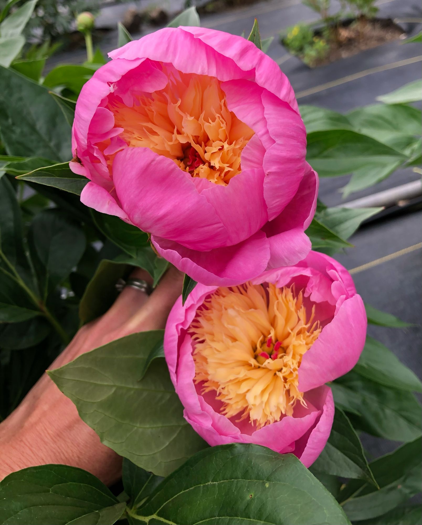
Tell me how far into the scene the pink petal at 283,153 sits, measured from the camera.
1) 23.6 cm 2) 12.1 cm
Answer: 1) 23.6 cm
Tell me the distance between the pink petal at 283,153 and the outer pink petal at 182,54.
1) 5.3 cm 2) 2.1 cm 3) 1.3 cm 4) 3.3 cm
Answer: 1) 5.3 cm
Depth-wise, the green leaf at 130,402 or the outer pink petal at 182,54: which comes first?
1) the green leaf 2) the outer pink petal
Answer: 2) the outer pink petal
